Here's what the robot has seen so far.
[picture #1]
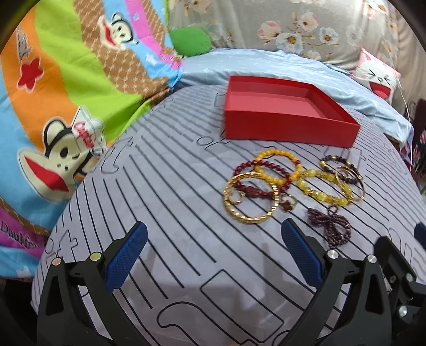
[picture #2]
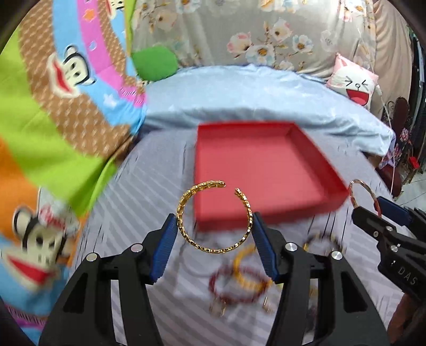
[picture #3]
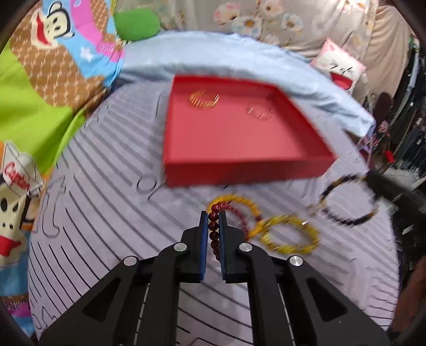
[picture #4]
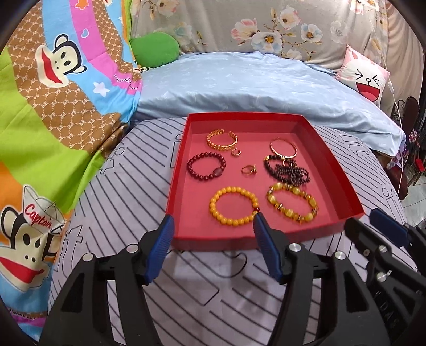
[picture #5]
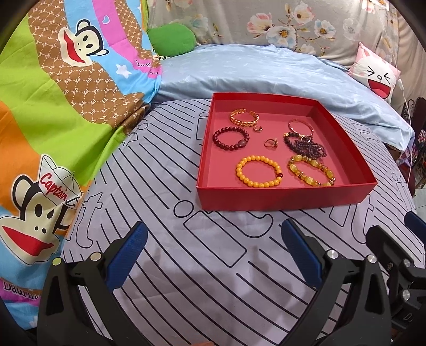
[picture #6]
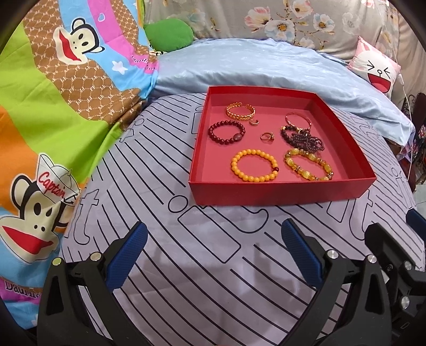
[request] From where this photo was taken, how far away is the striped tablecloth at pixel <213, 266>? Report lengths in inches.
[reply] 5.9
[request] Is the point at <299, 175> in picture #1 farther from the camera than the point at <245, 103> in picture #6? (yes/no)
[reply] No
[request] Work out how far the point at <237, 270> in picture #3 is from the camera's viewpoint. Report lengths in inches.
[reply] 2.6
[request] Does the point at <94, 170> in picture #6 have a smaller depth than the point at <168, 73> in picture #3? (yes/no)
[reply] Yes
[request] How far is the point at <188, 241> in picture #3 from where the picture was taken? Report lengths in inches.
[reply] 3.5
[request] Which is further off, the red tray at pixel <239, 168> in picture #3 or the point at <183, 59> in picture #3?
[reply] point at <183, 59> in picture #3
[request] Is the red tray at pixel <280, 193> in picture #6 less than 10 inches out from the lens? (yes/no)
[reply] Yes
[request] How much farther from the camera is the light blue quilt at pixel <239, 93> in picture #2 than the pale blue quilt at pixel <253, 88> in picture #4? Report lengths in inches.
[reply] 5.5
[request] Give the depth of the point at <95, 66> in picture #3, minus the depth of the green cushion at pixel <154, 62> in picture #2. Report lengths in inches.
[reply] -20.4
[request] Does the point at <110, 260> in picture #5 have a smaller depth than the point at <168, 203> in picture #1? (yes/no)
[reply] Yes
